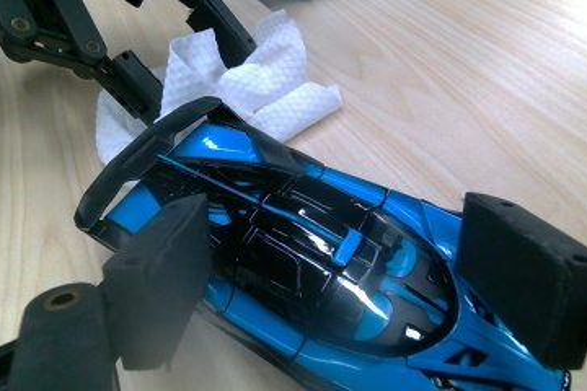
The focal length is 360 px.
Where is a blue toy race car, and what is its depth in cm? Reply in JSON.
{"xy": [335, 285], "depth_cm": 9.4}
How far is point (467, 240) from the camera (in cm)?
8.6
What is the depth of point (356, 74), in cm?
19.6
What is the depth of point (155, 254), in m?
0.06
